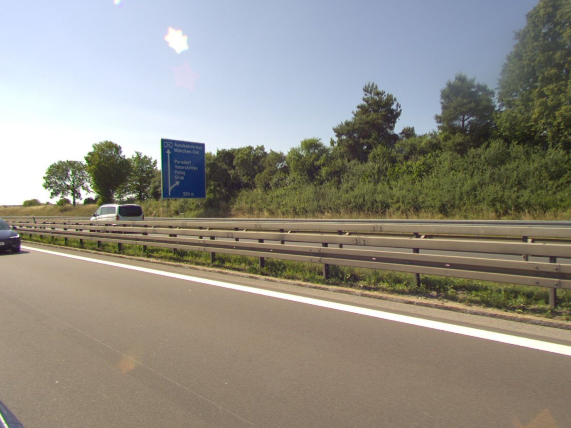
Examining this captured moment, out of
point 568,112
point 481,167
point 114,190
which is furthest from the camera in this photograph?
point 114,190

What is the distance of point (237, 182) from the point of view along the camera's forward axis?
42237 millimetres

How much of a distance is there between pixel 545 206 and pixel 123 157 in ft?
182

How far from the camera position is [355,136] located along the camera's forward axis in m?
34.9

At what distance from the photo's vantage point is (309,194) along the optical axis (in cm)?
3314

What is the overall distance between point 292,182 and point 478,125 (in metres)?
16.7

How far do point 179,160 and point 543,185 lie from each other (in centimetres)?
3332

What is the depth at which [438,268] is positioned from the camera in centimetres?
600

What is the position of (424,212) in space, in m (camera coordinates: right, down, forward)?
(8.82, -0.10, 24.56)

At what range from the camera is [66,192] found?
251 ft

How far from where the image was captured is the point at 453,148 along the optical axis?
26064 millimetres

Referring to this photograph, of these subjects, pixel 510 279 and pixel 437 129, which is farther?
pixel 437 129

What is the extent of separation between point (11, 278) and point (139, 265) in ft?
9.64

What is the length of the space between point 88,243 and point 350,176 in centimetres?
2021

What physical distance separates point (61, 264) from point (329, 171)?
76.0 feet

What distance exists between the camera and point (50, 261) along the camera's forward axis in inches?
529

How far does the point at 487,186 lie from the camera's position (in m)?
22.8

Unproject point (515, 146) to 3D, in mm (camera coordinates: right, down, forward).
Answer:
(14164, -4050, 23556)

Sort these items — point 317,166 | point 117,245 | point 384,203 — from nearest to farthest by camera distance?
1. point 117,245
2. point 384,203
3. point 317,166

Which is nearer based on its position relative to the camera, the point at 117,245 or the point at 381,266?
the point at 381,266

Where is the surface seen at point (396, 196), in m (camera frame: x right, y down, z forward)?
(7.54, -1.13, 26.27)

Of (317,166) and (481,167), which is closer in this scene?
(481,167)

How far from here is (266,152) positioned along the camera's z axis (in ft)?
146
